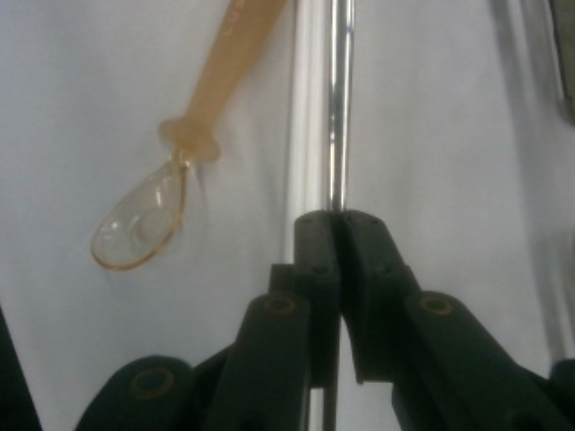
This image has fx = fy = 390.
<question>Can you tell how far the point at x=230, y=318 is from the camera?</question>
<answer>16.1 centimetres.</answer>
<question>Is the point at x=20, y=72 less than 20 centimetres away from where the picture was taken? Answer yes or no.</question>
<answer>Yes.</answer>
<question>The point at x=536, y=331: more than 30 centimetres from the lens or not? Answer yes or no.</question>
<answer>No.</answer>
